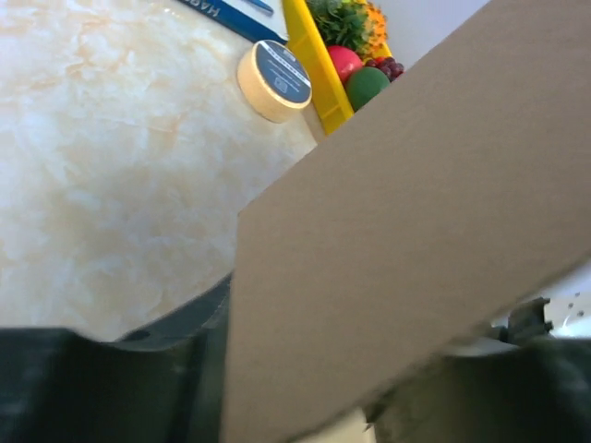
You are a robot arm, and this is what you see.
Is the spot at (152, 319) less than 66 cm out from the lens?
A) No
B) Yes
=> B) Yes
Could you estimate how far the spot at (374, 88) is from the camera?
A) 50 cm
B) 11 cm
C) 5 cm
D) 23 cm
=> A) 50 cm
Could you estimate how far the spot at (473, 362) is from the camera?
A) 7 cm
B) 3 cm
C) 2 cm
D) 5 cm
=> D) 5 cm
